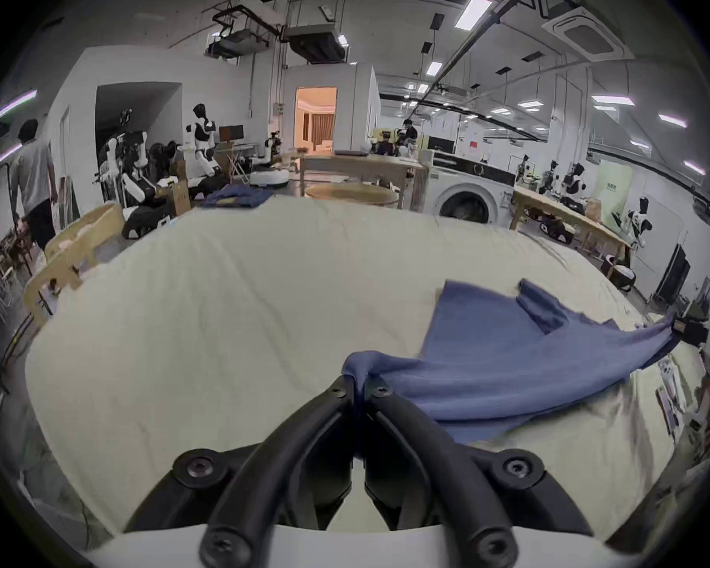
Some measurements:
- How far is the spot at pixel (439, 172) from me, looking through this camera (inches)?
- 44.7 inches.
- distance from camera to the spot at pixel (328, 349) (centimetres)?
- 28.6 centimetres.
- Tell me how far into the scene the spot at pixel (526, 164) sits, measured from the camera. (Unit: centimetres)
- 439.3 centimetres.
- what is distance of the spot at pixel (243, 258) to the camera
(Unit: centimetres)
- 44.2 centimetres.
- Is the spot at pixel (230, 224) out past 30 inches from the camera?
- No.
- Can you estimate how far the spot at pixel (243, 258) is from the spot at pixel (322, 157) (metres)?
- 1.123 metres.
